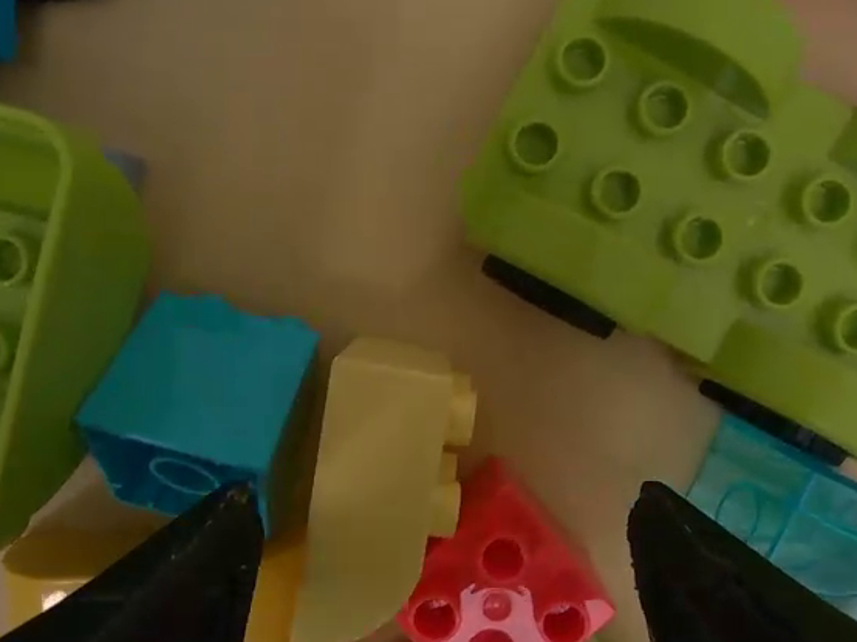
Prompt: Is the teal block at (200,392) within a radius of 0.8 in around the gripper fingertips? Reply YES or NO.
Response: NO

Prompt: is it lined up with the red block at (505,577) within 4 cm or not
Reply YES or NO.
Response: YES

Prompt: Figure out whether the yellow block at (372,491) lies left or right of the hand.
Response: For the yellow block at (372,491), it's left.

